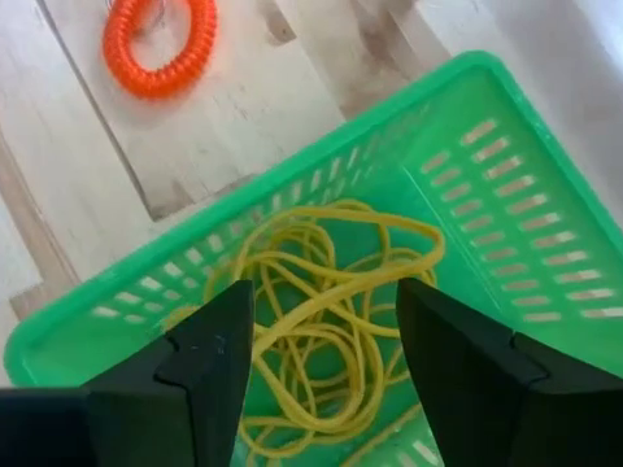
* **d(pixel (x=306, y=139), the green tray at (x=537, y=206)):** 9.2 centimetres
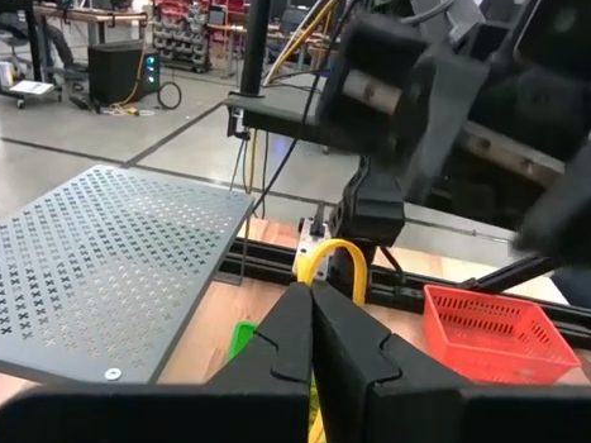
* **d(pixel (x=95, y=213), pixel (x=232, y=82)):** 525.3 centimetres
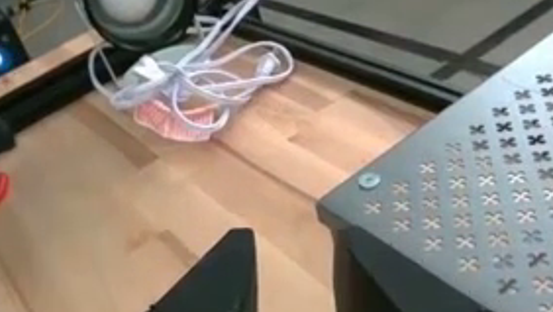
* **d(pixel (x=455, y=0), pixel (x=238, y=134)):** 221.4 centimetres
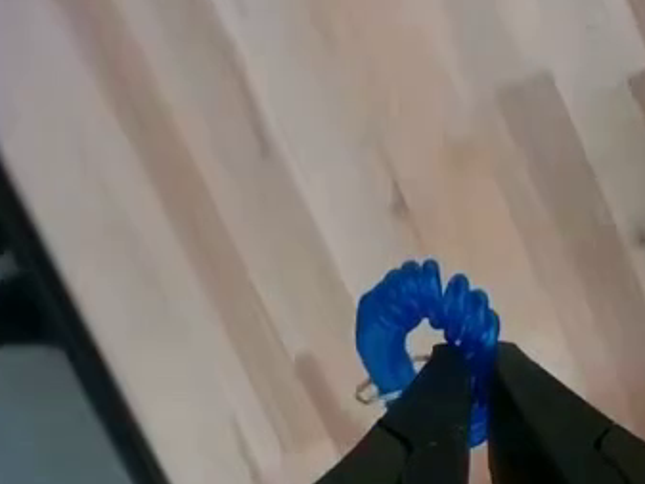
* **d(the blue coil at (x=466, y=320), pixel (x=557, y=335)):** 22.2 centimetres
